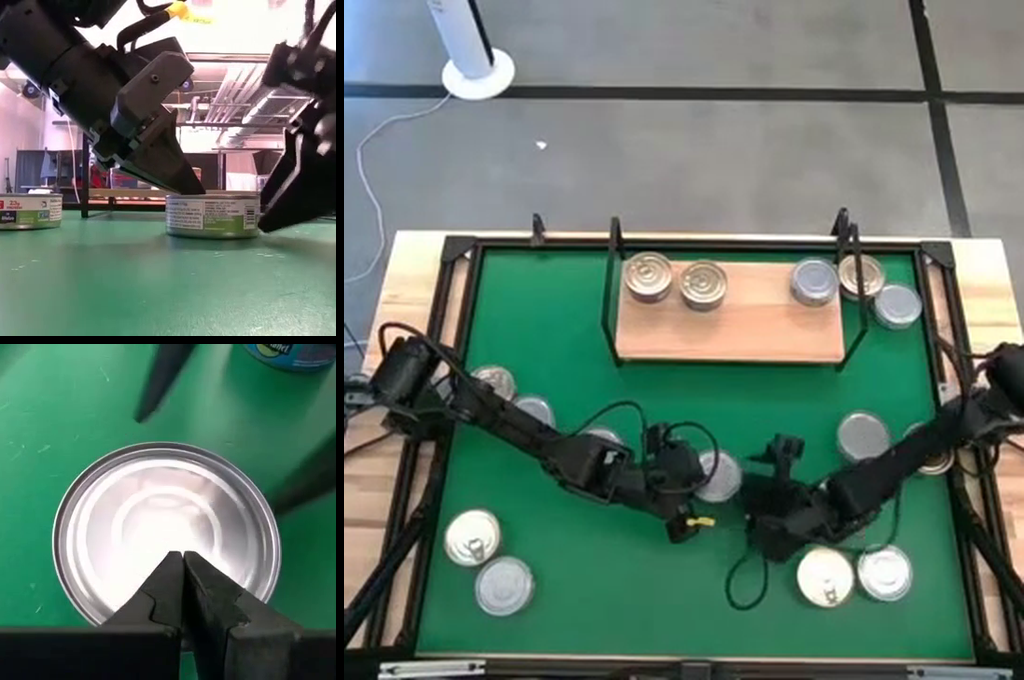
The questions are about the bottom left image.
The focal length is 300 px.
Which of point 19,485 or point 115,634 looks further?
point 19,485

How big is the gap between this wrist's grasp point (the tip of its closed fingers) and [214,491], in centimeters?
3.6

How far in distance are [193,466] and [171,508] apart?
0.021 metres

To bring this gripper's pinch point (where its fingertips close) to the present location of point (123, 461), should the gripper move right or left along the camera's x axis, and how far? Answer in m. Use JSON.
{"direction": "left", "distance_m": 0.025}

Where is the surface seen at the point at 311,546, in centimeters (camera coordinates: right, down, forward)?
(6.2, 1.5, 13.3)

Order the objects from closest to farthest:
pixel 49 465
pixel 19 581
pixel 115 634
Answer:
pixel 115 634
pixel 19 581
pixel 49 465

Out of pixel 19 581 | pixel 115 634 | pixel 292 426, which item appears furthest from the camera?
pixel 292 426

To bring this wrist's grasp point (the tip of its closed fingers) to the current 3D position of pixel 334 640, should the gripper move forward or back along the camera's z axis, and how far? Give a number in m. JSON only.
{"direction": "back", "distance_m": 0.075}

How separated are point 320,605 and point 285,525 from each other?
36mm

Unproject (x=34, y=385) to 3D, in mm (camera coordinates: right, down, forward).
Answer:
(-72, -68, 160)

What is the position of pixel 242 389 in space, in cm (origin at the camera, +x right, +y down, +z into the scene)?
(4.1, -6.8, 17.1)

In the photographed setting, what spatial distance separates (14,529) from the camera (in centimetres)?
12.4

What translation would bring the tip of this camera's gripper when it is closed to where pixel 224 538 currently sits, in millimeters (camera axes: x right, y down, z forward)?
(16, -9, 12)

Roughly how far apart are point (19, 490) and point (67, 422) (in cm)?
4.2

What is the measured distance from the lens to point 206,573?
0.086 metres

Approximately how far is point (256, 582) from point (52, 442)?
0.366 ft

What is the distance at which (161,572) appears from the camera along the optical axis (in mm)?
86

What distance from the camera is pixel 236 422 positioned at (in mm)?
160

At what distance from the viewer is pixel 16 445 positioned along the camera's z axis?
14.2 cm

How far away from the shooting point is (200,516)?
125 millimetres

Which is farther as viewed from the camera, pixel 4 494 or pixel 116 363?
pixel 116 363

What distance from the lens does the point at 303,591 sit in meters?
0.122

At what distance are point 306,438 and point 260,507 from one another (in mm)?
63

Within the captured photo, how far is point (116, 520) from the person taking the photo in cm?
12.2

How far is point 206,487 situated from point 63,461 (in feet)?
0.224

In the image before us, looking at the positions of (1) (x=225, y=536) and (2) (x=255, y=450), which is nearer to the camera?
(1) (x=225, y=536)

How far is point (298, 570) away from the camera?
12.7 centimetres
